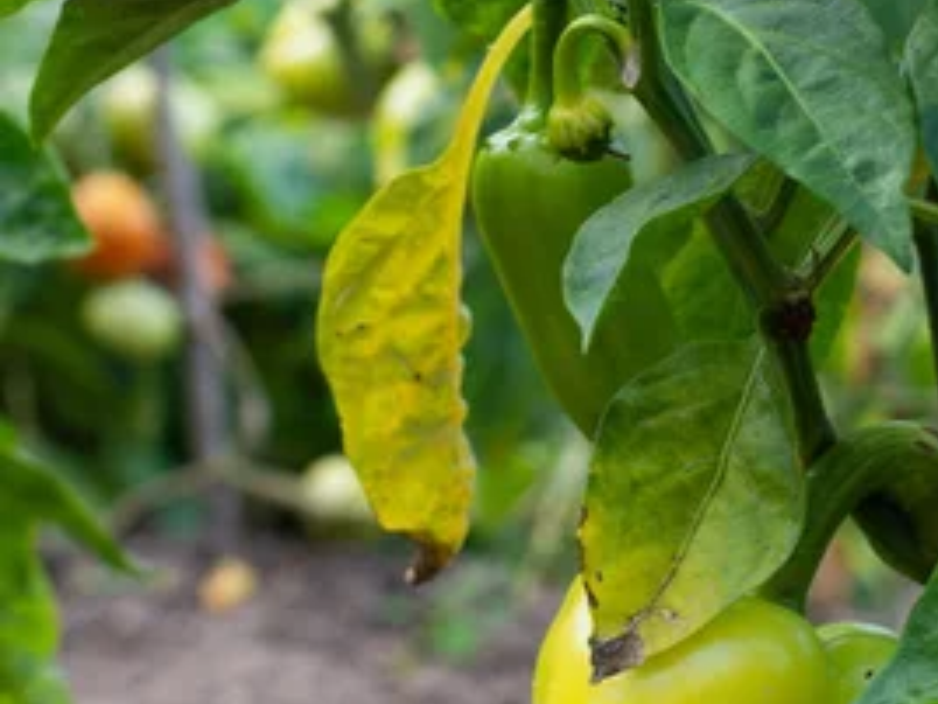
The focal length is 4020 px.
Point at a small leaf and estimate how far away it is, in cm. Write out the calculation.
Pixel: (407, 337)
Opposite edges: (414, 576), (526, 8)
Apparent size = √((526 - 414)² + (576 - 8)²) = 579 px
True size ≈ 8.2 cm
Distance = focal length × true size / apparent size = 4020 × 8.2 / 579 = 56.9 cm
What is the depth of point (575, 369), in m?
0.56
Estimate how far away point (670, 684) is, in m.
0.53
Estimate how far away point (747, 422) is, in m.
0.53
